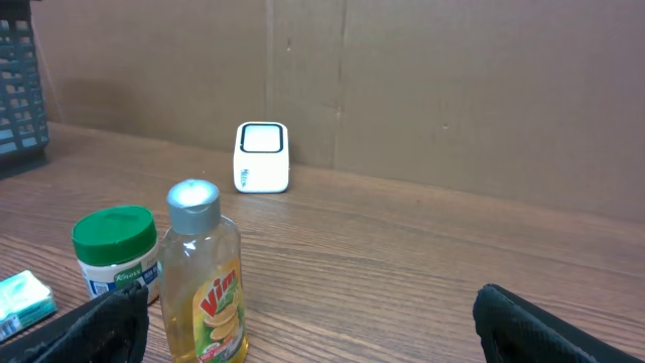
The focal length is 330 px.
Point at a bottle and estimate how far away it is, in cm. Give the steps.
Location: (200, 272)
Endpoints: (160, 274), (240, 268)
Size in the image = √((240 − 160)² + (274 − 268)²) = 80 px
True size ≈ 5.2 cm
Distance from the camera = focal length × true size ÷ size in the image = 330 × 5.2 ÷ 80 = 21.4 cm
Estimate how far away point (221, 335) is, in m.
0.238
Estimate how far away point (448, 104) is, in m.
0.551
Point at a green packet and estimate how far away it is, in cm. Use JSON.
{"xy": [27, 304], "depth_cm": 28.6}
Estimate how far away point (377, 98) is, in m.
0.583
